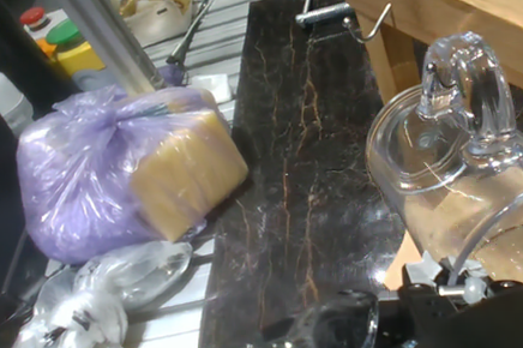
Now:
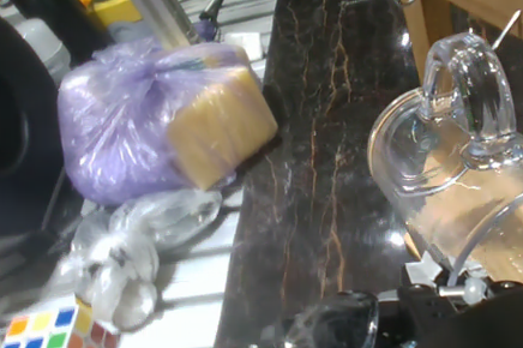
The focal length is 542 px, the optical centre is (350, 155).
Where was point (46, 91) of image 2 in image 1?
[6, 147]
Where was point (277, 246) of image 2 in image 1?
[252, 295]
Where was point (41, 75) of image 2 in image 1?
[1, 129]
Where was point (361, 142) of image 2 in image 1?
[334, 180]
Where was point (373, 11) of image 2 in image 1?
[340, 47]
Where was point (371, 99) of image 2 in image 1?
[342, 135]
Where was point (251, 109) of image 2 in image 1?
[219, 153]
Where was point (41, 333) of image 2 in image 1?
out of view
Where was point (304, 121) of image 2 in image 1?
[275, 162]
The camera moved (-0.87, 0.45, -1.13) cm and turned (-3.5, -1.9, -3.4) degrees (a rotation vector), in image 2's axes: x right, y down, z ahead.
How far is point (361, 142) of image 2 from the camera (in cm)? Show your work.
Match in image 1: (334, 180)
Lens distortion: small
Corrected for the turn = (334, 180) rotated by (3.5, 1.9, 3.4) degrees = (352, 146)
Disparity in x = 352 − 361 = -9 px, too small to triangulate
Depth by eye ≈ 50.2 cm
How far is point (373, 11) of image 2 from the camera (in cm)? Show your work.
Match in image 1: (340, 47)
Lens distortion: small
Corrected for the turn = (340, 47) rotated by (3.5, 1.9, 3.4) degrees = (365, 12)
Disparity in x = 365 − 373 = -8 px, too small to triangulate
Depth by eye ≈ 64.1 cm
